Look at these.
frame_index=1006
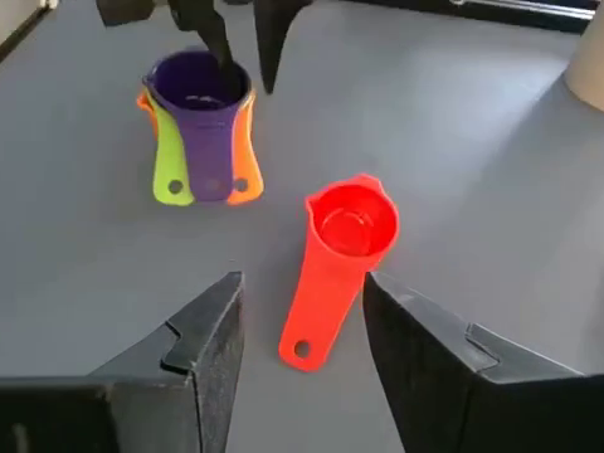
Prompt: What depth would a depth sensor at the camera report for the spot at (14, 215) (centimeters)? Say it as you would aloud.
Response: Thirty-one centimetres

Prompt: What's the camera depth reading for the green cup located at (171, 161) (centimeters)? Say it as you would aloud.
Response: Thirty centimetres

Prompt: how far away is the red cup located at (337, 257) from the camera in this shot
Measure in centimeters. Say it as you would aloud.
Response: Twenty-eight centimetres

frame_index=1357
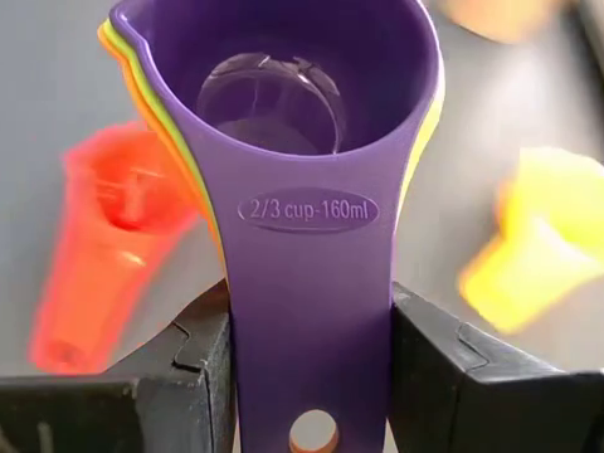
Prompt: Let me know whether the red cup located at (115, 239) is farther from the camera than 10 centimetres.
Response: Yes

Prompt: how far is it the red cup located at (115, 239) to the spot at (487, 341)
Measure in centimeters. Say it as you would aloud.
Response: Eighteen centimetres

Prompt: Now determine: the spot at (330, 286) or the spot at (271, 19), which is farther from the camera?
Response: The spot at (271, 19)

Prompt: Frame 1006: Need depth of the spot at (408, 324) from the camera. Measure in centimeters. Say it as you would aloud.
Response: Eight centimetres

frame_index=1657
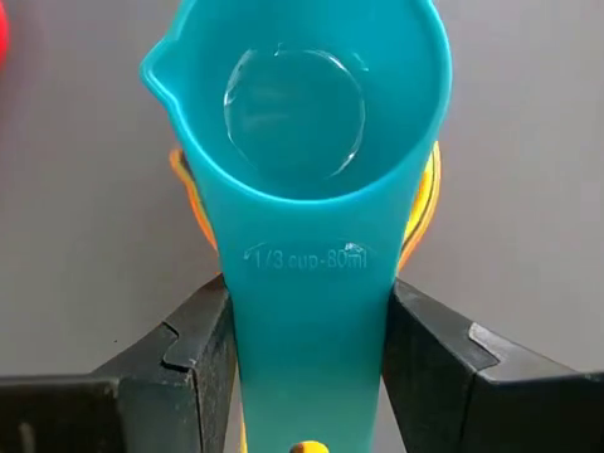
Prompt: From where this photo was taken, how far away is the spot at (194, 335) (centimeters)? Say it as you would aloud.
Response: Seven centimetres

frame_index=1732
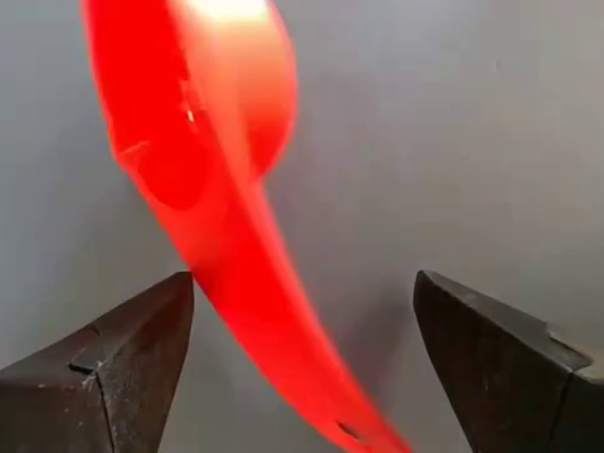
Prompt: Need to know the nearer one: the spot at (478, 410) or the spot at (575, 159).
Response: The spot at (478, 410)

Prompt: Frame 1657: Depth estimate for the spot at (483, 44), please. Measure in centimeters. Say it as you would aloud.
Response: Twenty-two centimetres

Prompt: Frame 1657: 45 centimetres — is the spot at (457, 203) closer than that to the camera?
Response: Yes

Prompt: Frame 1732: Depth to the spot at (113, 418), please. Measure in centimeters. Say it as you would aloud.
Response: Six centimetres

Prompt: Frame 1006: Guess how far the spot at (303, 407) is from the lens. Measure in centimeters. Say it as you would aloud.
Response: Twenty-five centimetres

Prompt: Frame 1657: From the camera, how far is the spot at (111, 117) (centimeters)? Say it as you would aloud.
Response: Nineteen centimetres

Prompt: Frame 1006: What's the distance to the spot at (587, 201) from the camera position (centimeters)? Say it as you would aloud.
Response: Thirty-eight centimetres

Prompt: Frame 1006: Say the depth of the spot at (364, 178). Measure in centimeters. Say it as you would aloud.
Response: Thirty-five centimetres

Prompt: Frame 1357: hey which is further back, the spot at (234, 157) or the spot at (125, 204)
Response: The spot at (125, 204)

